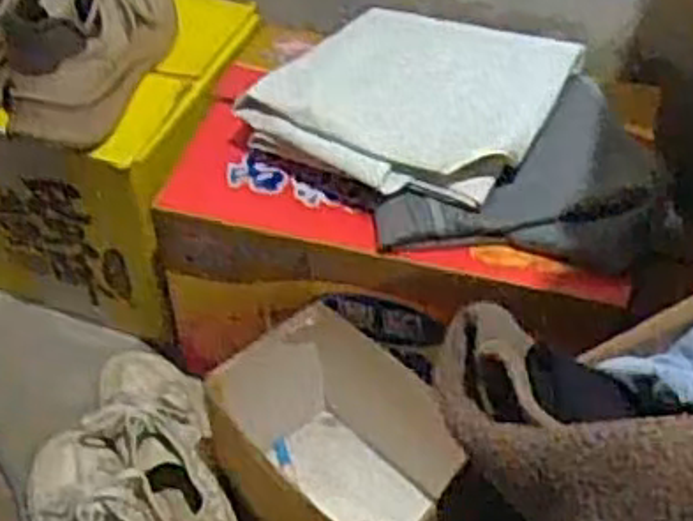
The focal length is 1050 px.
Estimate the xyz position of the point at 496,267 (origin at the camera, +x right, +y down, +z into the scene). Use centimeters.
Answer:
(11.4, 0.5, 80.2)

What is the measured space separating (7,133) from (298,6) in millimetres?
357

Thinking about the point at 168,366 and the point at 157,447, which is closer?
the point at 157,447

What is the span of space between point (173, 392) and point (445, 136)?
0.332m

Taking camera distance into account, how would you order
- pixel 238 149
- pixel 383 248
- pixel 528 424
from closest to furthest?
pixel 528 424 < pixel 383 248 < pixel 238 149

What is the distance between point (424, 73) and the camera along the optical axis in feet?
2.902

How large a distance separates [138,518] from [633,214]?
0.451m

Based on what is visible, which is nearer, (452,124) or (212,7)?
(452,124)

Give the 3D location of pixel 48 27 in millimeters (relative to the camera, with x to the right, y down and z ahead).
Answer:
(-241, -188, 851)

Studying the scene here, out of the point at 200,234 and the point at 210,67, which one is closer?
the point at 200,234

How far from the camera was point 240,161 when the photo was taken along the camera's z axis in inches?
34.95

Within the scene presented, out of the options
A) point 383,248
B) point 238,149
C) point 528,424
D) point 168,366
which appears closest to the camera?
point 528,424

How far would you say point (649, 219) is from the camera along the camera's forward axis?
0.790 meters

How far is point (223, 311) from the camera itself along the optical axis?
949 mm

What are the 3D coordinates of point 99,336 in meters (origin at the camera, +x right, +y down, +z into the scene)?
(-0.248, 0.076, 1.054)

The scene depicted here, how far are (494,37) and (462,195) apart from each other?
21.4cm

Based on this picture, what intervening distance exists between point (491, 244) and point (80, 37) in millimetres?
372

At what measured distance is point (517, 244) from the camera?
2.647ft

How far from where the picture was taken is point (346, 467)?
0.939 m

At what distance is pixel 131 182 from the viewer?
0.900 m

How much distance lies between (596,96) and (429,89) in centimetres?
15.8

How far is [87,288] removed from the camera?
102.2 cm

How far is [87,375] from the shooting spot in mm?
1023
